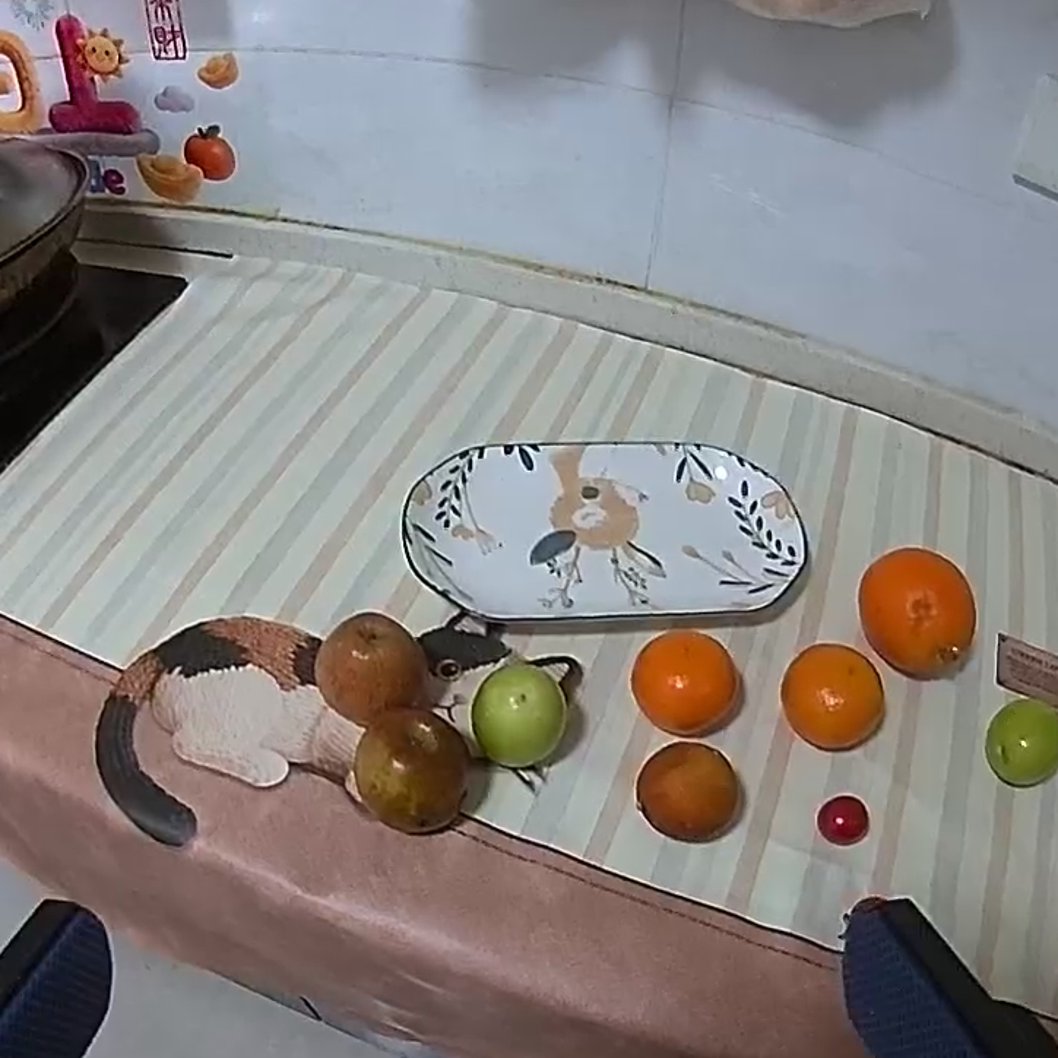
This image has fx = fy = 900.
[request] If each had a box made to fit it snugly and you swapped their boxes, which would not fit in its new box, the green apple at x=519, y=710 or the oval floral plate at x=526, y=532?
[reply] the oval floral plate
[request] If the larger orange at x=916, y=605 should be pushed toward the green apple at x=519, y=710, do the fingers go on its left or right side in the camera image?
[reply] right
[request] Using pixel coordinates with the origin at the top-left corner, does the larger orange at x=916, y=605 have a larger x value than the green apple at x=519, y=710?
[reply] yes
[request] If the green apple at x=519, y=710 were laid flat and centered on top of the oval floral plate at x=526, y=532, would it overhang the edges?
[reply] no
